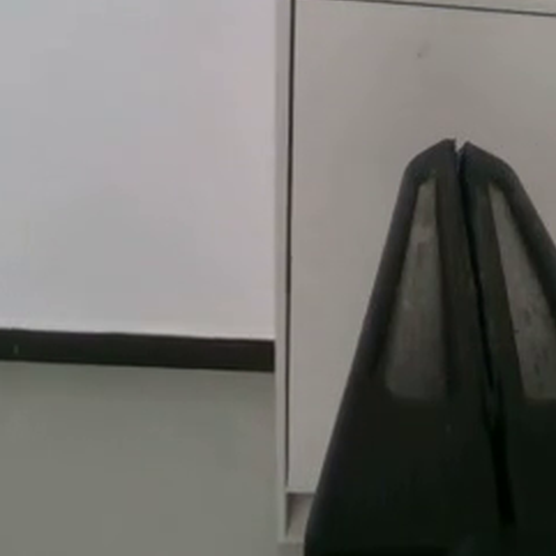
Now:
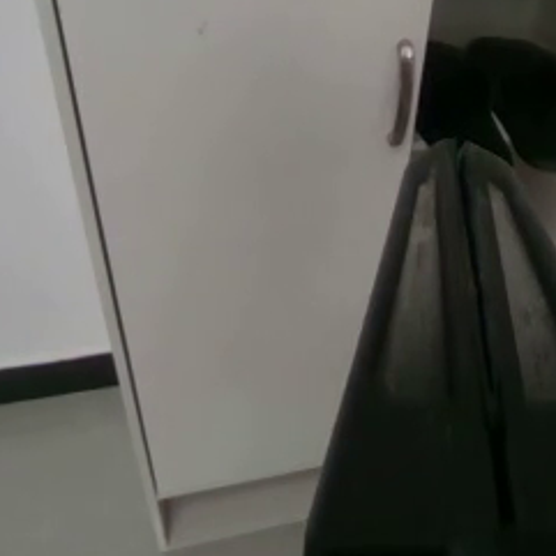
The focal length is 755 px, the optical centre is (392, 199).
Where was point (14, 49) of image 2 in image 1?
[234, 44]
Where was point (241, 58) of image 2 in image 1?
[454, 84]
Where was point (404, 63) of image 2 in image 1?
out of view
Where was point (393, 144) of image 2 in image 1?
out of view
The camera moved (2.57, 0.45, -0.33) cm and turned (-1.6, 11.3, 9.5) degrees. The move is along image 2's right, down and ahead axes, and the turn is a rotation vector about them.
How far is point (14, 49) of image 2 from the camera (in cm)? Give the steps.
In image 1: (234, 44)
Lens distortion: small
With the camera's turn undone = (234, 44) rotated by (1.6, -11.3, -9.5) degrees = (41, 54)
Disparity in x = 41 − 14 = 27 px
Pixels from centre = 41 − 392 = -351 px
Depth = (focal length × move right − pixels from centre × move ahead) / disparity = (755 × 2.57 − (-351) × (-0.33)) / 27 = (1940.35 − 115.83) / 27 = 1824.52 / 27 = 67.6 cm
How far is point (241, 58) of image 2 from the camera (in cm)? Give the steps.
In image 1: (454, 84)
Lens distortion: small
With the camera's turn undone = (454, 84) rotated by (1.6, -11.3, -9.5) degrees = (283, 65)
Disparity in x = 283 − 241 = 42 px
Pixels from centre = 283 − 392 = -109 px
Depth = (focal length × move right − pixels from centre × move ahead) / disparity = (755 × 2.57 − (-109) × (-0.33)) / 42 = (1940.35 − 35.97) / 42 = 1904.38 / 42 = 45.3 cm
